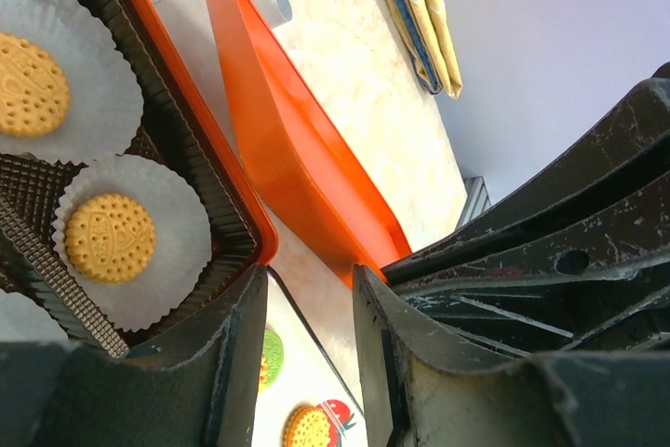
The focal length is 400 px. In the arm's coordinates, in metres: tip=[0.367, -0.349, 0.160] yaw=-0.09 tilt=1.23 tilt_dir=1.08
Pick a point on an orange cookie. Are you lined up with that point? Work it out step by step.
Orange cookie: at (5, 76)
Where the gripper would land if lowered straight down: (150, 283)
Error right in the picture ≈ -0.082 m
Error up in the picture ≈ 0.091 m
Picture right, in the arm's axes = (cos(yaw), sin(yaw)) = (cos(-0.09), sin(-0.09)) = (0.996, -0.090)
Picture up, in the arm's axes = (-sin(yaw), cos(yaw)) = (0.090, 0.996)
Move = error right × picture right + error up × picture up = -0.082 × (0.996, -0.090) + 0.091 × (0.090, 0.996) = (-0.073, 0.098) m
Target = tip + move = (0.367, -0.349) + (-0.073, 0.098) = (0.294, -0.251) m
Distance to move = √((-0.073)² + 0.098²) = 0.122 m
Lined up (within 0.02 m)? 0.122 ≥ 0.02, so no
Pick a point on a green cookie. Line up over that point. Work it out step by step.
Green cookie: at (274, 345)
Where the gripper would land if lowered straight down: (150, 283)
Error right in the picture ≈ 0.106 m
Error up in the picture ≈ -0.044 m
Picture right, in the arm's axes = (cos(yaw), sin(yaw)) = (cos(-0.09), sin(-0.09)) = (0.996, -0.090)
Picture up, in the arm's axes = (-sin(yaw), cos(yaw)) = (0.090, 0.996)
Move = error right × picture right + error up × picture up = 0.106 × (0.996, -0.090) + (-0.044) × (0.090, 0.996) = (0.102, -0.053) m
Target = tip + move = (0.367, -0.349) + (0.102, -0.053) = (0.469, -0.402) m
Distance to move = √(0.102² + (-0.053)²) = 0.115 m
Already lined up (within 0.02 m)? 0.115 ≥ 0.02, so no
